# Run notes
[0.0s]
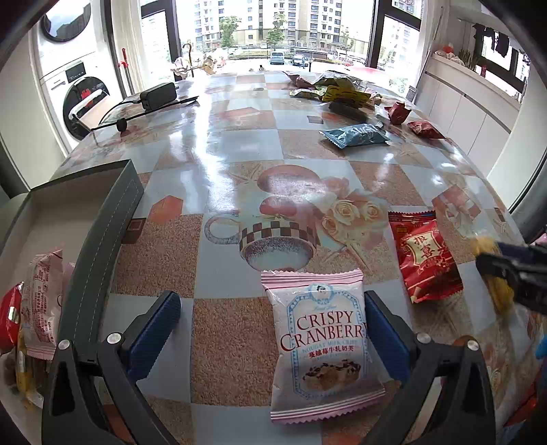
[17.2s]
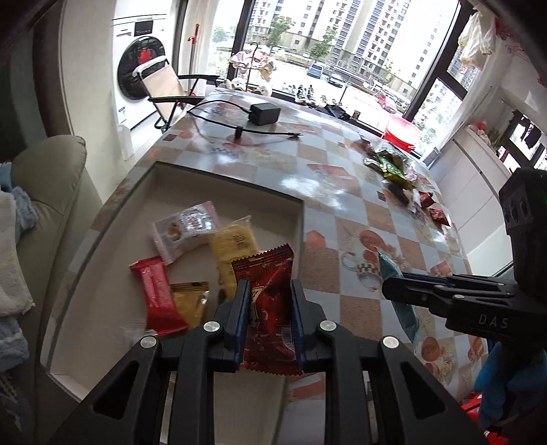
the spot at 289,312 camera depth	10.9 cm
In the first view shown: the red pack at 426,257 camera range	10.8 cm
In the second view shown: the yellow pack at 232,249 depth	17.2 cm
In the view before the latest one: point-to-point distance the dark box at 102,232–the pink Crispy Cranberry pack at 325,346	14.6 cm
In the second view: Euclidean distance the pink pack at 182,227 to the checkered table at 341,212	23.4 cm
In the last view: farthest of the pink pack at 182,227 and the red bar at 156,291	the pink pack
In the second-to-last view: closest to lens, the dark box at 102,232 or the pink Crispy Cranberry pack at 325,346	the pink Crispy Cranberry pack
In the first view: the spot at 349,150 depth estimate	20.1 cm
